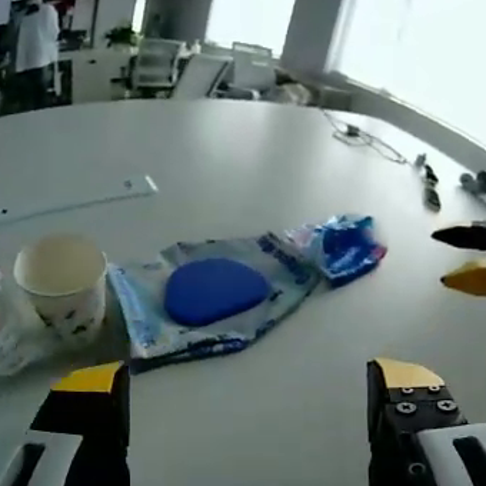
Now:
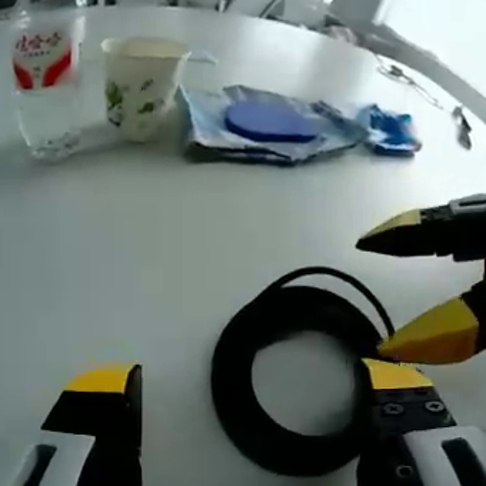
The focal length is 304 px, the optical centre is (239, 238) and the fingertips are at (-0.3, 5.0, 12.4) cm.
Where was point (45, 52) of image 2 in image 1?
out of view
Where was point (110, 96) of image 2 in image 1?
[42, 318]
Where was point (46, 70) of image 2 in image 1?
out of view
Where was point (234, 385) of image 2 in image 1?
out of view
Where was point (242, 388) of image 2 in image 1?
out of view
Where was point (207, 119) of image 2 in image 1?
[147, 308]
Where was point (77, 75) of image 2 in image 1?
[1, 312]
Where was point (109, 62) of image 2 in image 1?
[29, 294]
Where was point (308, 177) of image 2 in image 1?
[259, 357]
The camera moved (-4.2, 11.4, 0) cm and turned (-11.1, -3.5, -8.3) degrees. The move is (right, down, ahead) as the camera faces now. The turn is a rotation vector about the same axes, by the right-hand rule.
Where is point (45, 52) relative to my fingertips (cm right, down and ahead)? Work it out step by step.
In image 1: out of view, so can't triangulate
Estimated depth: about 13.9 cm
Right of the camera: about -12.7 cm
Down from the camera: about -12.1 cm
From the fingertips = (right, down, depth) - fingertips = (-12.7, -12.1, 13.9) - (-0.3, 5.0, 12.4) = (-12.4, -17.1, 1.5) cm
Would closing now pinch that exact spot? no
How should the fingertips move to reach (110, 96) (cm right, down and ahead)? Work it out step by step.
In image 1: (42, 318)
Lens distortion: too large to triangulate
Estimated depth: about 20.7 cm
Right of the camera: about -10.3 cm
Down from the camera: about -11.3 cm
From the fingertips = (right, down, depth) - fingertips = (-10.3, -11.3, 20.7) - (-0.3, 5.0, 12.4) = (-10.0, -16.3, 8.3) cm
Would closing now pinch that exact spot? no
